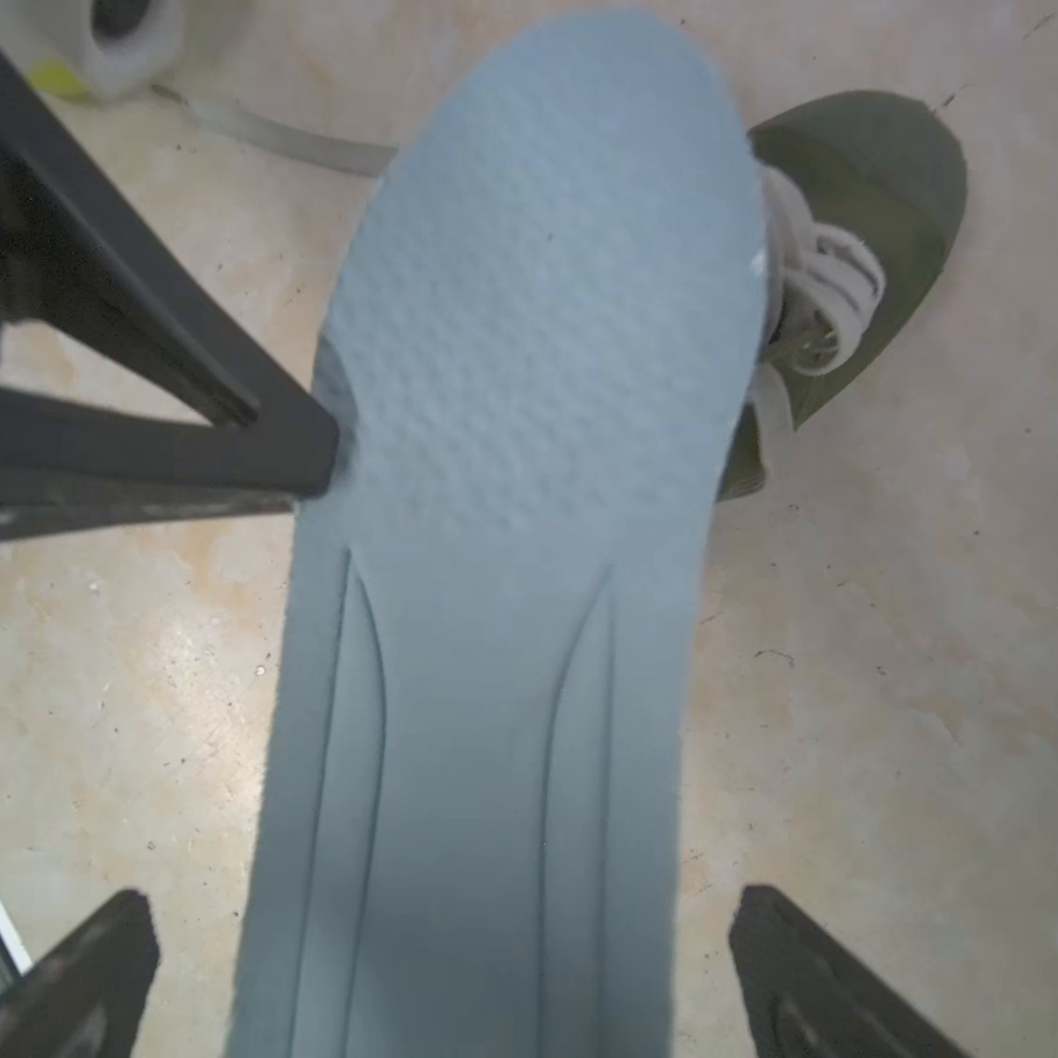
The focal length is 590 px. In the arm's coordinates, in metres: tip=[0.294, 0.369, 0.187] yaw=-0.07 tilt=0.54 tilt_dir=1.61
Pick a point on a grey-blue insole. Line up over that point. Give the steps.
Grey-blue insole: pixel (541, 332)
Spot straight below the gripper: (477, 706)
Error right in the picture ≈ 0.014 m
Error up in the picture ≈ 0.084 m
Picture right, in the arm's axes = (cos(yaw), sin(yaw)) = (cos(-0.07), sin(-0.07)) = (0.998, -0.070)
Picture up, in the arm's axes = (-sin(yaw), cos(yaw)) = (0.070, 0.998)
Move = error right * picture right + error up * picture up = 0.014 * (0.998, -0.070) + 0.084 * (0.070, 0.998) = (0.020, 0.083) m
Goal = tip + move = (0.294, 0.369) + (0.020, 0.083) = (0.314, 0.452) m
Length of the move = sqrt(0.020^2 + 0.083^2) = 0.085 m
Lined up to begin with (within 0.02 m)? 0.085 >= 0.02, so no
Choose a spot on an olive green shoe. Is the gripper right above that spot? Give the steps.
Olive green shoe: pixel (847, 251)
Spot straight below the gripper: (477, 706)
Error right in the picture ≈ 0.115 m
Error up in the picture ≈ 0.143 m
Picture right, in the arm's axes = (cos(yaw), sin(yaw)) = (cos(-0.07), sin(-0.07)) = (0.998, -0.070)
Picture up, in the arm's axes = (-sin(yaw), cos(yaw)) = (0.070, 0.998)
Move = error right * picture right + error up * picture up = 0.115 * (0.998, -0.070) + 0.143 * (0.070, 0.998) = (0.125, 0.135) m
Goal = tip + move = (0.294, 0.369) + (0.125, 0.135) = (0.419, 0.504) m
Length of the move = sqrt(0.125^2 + 0.135^2) = 0.184 m
Lined up (within 0.02 m)? 0.184 >= 0.02, so no
